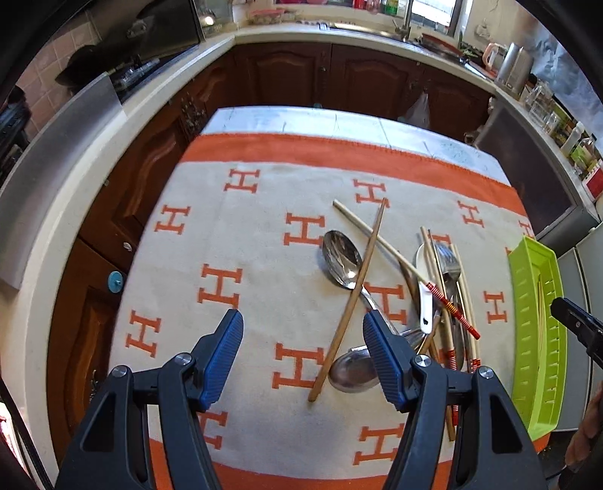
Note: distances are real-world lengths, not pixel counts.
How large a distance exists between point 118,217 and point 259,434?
374 millimetres

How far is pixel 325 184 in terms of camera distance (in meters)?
0.296

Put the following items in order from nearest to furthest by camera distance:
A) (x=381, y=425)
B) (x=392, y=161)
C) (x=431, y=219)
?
(x=381, y=425), (x=431, y=219), (x=392, y=161)

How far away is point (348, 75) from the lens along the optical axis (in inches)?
26.29

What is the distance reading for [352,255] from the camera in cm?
23.4

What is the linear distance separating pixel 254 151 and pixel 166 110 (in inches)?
10.00

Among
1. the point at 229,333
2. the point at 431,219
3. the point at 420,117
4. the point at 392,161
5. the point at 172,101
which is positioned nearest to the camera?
the point at 229,333

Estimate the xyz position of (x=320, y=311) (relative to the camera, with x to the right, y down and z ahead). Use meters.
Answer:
(0.020, 0.054, 0.223)

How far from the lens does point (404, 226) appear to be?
0.885ft

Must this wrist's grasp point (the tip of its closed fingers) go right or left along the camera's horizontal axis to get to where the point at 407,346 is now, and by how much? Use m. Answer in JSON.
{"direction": "right", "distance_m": 0.045}

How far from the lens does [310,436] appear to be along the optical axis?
6.57 inches

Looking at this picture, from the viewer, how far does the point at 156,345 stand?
198mm

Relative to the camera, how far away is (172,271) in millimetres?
236

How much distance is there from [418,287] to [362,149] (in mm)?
232

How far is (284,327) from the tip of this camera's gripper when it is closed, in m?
0.092

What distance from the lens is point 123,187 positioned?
0.967 ft

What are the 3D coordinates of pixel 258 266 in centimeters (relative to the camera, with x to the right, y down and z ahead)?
(-4.4, 1.2, 24.2)

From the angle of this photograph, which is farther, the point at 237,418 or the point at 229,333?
the point at 237,418

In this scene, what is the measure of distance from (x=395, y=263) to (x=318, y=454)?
8.64 inches

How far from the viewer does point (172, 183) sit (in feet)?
0.973

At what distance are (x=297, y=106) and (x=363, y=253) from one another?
828 mm

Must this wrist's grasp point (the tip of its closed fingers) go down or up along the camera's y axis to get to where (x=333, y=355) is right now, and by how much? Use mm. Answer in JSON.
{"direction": "down", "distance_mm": 58}

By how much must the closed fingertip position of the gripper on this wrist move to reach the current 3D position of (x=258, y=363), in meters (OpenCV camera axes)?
(-0.039, 0.067, 0.068)

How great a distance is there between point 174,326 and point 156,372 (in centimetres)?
16.4

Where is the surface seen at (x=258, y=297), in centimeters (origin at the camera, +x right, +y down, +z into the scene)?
(-4.1, 4.2, 22.7)

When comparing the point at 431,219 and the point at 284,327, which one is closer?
the point at 284,327

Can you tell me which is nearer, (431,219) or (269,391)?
(269,391)
